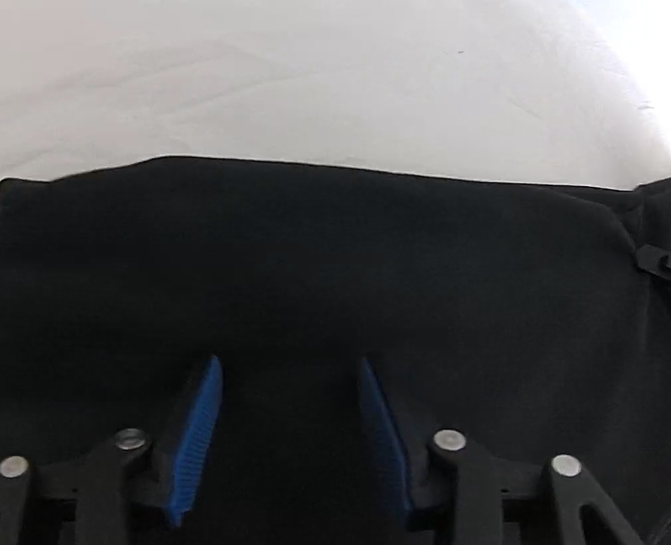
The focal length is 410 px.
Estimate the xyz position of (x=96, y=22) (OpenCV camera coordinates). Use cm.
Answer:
(-17.3, -18.6, 22.6)

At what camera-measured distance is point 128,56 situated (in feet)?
0.729

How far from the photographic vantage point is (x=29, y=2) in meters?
0.216

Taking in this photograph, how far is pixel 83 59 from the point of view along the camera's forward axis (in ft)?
0.694

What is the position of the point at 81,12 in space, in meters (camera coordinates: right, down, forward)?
(-0.192, -0.201, 0.226)

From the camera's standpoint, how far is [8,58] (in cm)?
19.5

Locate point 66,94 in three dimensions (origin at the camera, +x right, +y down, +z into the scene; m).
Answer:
(-0.166, -0.111, 0.199)

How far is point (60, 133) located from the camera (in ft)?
0.622

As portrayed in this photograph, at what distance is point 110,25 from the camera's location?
0.748 feet

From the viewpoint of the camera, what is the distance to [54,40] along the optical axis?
211 mm

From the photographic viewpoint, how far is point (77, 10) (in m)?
0.226

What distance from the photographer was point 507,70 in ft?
1.057

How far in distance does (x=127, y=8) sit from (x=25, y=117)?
0.126 meters
